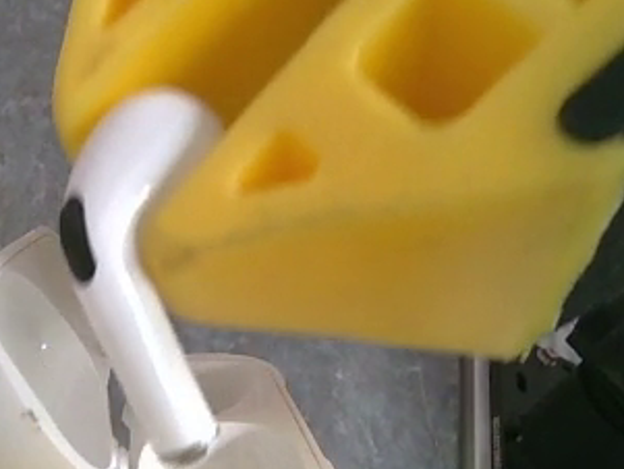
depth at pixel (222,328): 42 centimetres
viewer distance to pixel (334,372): 44 centimetres
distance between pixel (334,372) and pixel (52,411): 38 centimetres
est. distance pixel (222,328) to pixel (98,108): 36 centimetres
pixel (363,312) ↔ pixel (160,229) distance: 2 centimetres
